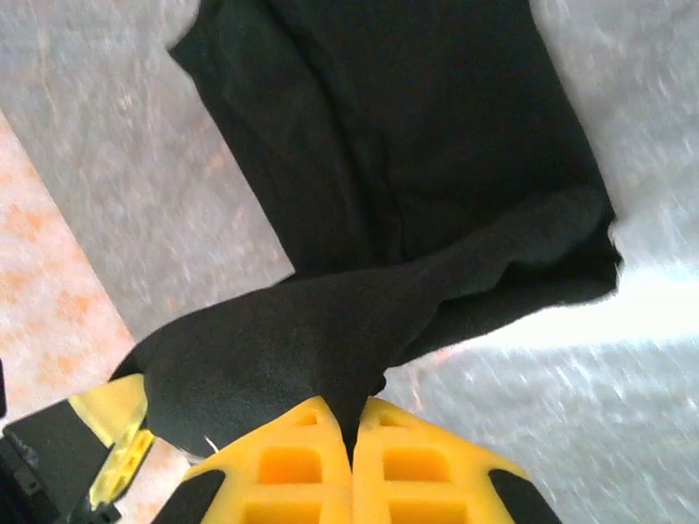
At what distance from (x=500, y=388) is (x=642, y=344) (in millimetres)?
103

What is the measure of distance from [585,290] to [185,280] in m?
0.423

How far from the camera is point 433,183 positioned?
270 mm

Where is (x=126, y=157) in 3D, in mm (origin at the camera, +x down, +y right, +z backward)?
(-111, -250, -465)

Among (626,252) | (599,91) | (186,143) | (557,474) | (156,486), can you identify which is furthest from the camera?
(156,486)

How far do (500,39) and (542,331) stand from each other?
0.180m

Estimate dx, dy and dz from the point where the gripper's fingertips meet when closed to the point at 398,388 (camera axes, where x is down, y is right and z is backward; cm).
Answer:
(8.1, 3.9, -28.7)

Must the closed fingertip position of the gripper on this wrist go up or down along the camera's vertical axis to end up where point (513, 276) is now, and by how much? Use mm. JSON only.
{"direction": "up", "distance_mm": 26}

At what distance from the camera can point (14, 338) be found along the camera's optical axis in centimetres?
59.8

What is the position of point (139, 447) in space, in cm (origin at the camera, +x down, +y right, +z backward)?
(10.9, -12.4, -24.4)

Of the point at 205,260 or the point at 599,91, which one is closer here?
the point at 599,91

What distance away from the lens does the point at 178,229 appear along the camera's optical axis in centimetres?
46.7

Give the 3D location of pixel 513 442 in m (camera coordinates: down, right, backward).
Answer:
(0.145, 0.126, -0.334)

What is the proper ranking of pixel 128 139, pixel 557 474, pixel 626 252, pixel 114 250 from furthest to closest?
pixel 114 250
pixel 128 139
pixel 557 474
pixel 626 252

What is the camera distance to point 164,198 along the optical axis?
456 mm

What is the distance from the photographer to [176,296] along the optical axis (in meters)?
0.530

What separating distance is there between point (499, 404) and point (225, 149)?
0.310 meters

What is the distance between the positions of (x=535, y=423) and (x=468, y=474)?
0.295 m

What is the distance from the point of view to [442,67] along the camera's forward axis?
0.785ft

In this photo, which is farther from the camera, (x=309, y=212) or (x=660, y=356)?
(x=309, y=212)

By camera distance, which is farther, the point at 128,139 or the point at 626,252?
the point at 128,139

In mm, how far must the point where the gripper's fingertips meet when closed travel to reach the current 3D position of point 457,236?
197

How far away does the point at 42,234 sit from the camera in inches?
25.22

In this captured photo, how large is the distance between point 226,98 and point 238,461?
1.065 feet

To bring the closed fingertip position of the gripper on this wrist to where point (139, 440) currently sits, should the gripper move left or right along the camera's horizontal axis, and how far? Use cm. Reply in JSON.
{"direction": "left", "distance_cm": 12.3}

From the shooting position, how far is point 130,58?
0.393 metres

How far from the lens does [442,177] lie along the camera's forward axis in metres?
0.264
